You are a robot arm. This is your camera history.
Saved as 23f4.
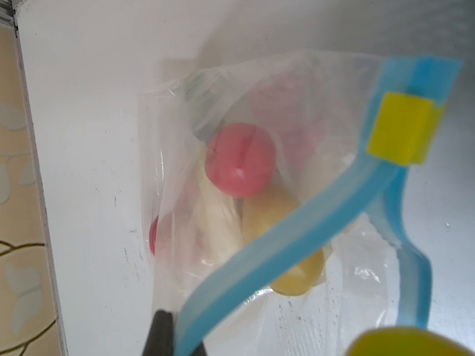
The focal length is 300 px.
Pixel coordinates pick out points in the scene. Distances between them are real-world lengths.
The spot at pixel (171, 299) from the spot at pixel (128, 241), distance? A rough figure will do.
9 centimeters.
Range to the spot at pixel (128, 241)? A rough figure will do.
37 centimeters.
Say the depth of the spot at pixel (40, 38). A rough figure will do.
40 centimeters.
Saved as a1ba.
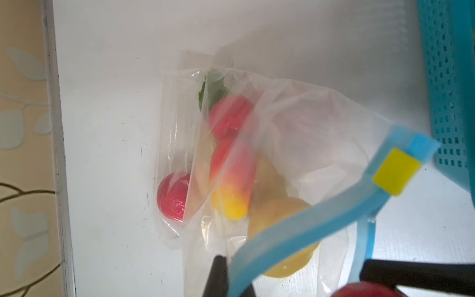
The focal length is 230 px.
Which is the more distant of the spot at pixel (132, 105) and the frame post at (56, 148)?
The frame post at (56, 148).
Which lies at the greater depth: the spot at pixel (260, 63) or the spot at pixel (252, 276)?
The spot at pixel (260, 63).
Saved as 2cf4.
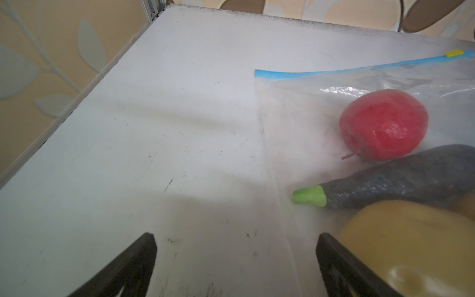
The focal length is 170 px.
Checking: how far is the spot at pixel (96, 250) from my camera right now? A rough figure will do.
13 centimeters.
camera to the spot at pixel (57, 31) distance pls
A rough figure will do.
23 centimeters.
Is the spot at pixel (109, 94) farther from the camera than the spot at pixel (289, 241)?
Yep.
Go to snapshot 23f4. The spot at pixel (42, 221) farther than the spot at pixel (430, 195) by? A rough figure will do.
20 centimeters.
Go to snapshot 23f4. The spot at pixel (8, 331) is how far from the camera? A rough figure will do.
40 centimeters.
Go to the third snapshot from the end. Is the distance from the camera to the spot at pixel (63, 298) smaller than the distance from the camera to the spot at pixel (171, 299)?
Nope.
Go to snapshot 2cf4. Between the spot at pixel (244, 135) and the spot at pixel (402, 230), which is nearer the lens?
The spot at pixel (402, 230).
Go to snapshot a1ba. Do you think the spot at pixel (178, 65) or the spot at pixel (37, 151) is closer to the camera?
The spot at pixel (178, 65).
